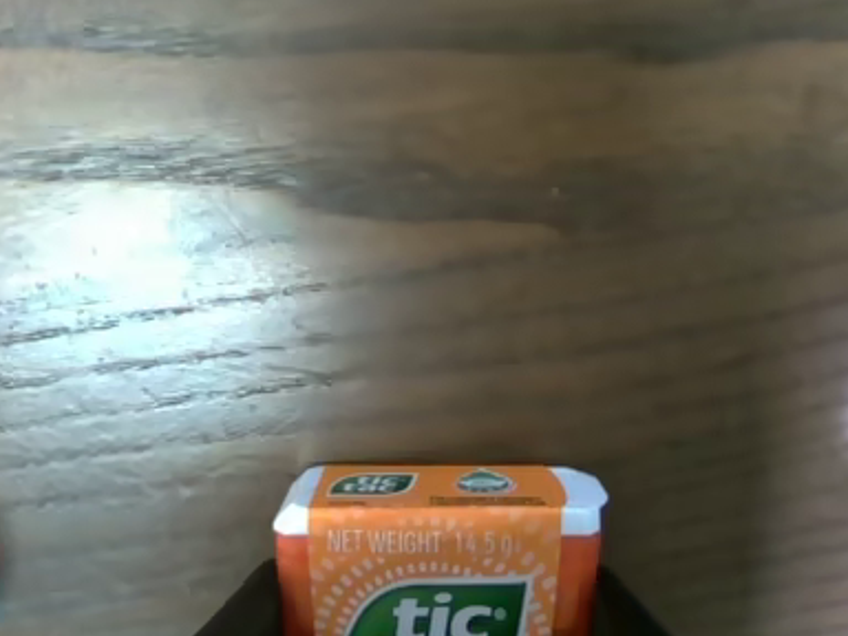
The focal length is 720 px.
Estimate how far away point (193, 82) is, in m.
0.085
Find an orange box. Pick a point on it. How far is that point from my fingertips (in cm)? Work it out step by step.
Where the fingertips would meet: pixel (423, 611), depth ≈ 9.6 cm
Orange box: pixel (440, 555), depth ≈ 7.9 cm
Ahead = object depth − fingertip depth = 7.9 − 9.6 = -1.7 cm
Right of the fingertips ≈ 0.2 cm
Down from the fingertips ≈ -1.3 cm
Distance = √(ahead² + right² + down²) = √((-1.7)² + 0.2² + (-1.3)²) = 2.1 cm
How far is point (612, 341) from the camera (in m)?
0.095
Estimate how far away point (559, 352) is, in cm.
9.5
